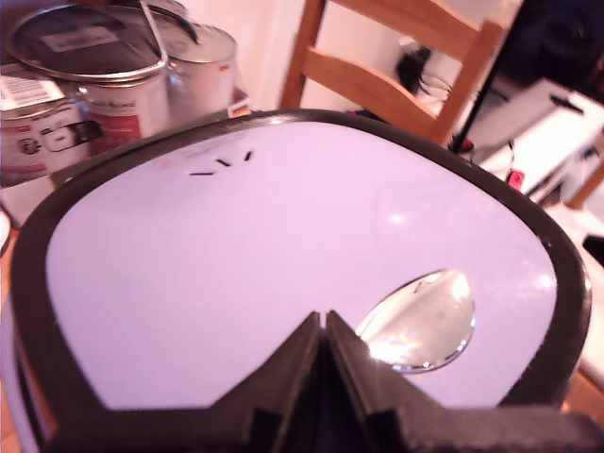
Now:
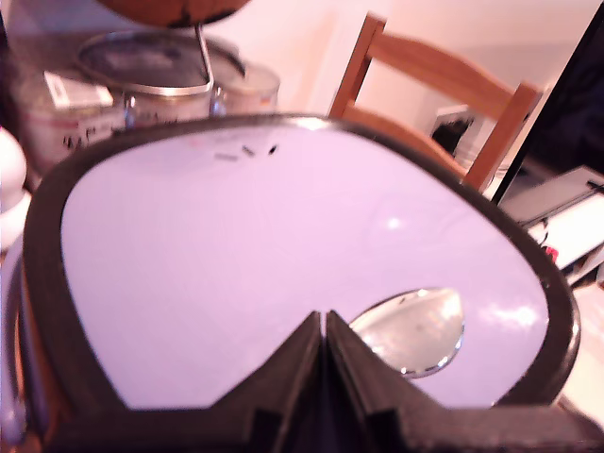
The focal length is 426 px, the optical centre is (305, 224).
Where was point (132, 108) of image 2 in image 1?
[84, 97]
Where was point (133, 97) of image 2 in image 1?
[83, 88]
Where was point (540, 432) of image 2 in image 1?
on the gripper
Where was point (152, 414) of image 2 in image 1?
on the gripper
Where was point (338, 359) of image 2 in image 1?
on the gripper
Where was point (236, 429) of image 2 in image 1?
on the gripper
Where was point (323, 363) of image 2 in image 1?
on the gripper
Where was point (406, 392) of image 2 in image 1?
on the gripper
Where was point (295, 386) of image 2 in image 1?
on the gripper
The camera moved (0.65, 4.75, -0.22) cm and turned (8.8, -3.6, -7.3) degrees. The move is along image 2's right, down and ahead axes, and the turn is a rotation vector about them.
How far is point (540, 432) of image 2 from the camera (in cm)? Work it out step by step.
Match in image 1: it moves with the camera, so can't triangulate
Depth ≈ 5.2 cm
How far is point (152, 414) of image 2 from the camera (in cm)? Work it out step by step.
Match in image 1: it moves with the camera, so can't triangulate
Depth ≈ 5.8 cm
